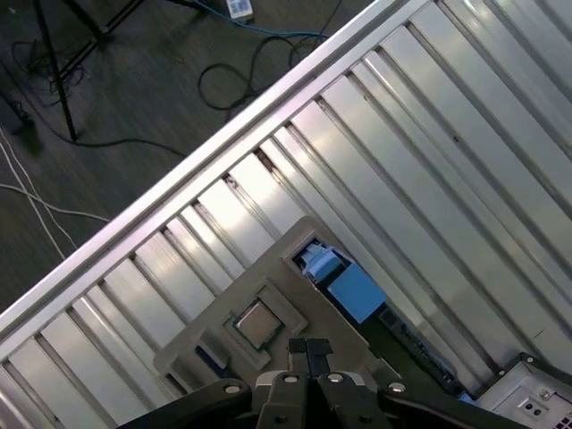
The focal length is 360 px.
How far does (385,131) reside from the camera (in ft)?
1.157

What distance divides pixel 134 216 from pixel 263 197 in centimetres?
12.6

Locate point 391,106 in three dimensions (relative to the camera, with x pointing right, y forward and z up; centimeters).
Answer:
(10.8, 35.4, 11.2)

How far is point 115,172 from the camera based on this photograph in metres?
1.189

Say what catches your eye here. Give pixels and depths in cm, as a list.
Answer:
- floor [107,80]: 119.0 cm

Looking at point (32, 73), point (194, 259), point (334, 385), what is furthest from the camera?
point (32, 73)

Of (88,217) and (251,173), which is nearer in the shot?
(251,173)

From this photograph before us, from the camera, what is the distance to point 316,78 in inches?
14.10

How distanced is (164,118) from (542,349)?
116.9cm

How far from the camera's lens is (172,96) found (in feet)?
3.920

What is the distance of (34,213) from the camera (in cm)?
118.5

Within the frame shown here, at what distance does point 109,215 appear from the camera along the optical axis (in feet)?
3.891

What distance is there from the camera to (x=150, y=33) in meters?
1.192

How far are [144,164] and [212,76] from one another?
375 millimetres

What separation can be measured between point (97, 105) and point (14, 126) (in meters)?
0.261

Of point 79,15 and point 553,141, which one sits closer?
point 553,141

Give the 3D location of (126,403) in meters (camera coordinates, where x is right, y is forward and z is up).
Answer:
(-0.153, 0.340, -0.179)

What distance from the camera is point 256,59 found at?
1203mm
